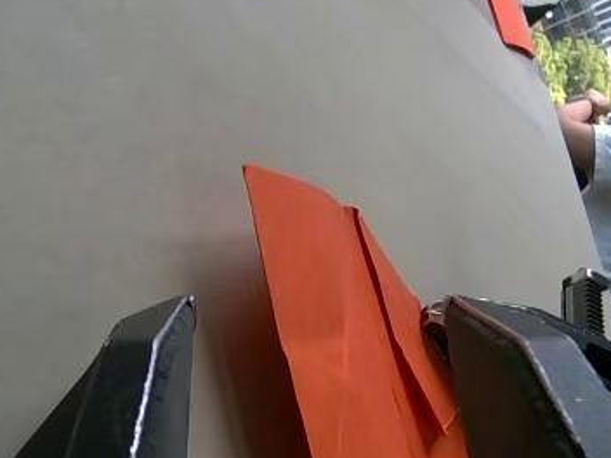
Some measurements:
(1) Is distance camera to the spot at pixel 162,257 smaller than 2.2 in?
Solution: no
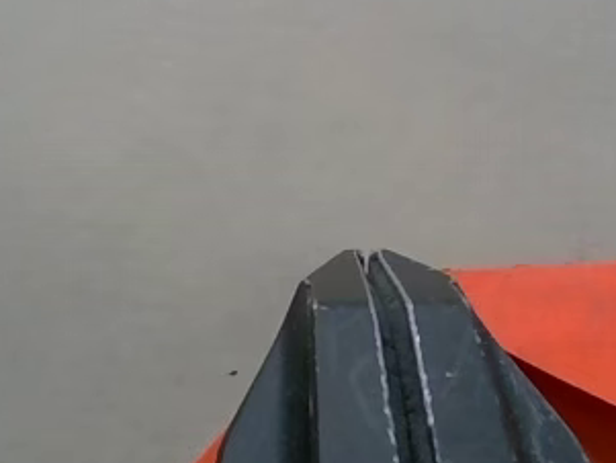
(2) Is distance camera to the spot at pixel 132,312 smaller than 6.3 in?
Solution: yes
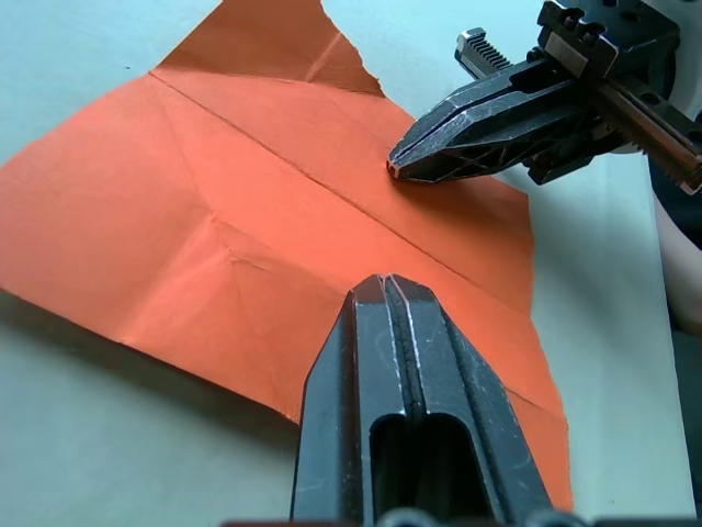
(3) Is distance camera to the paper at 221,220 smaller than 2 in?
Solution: no
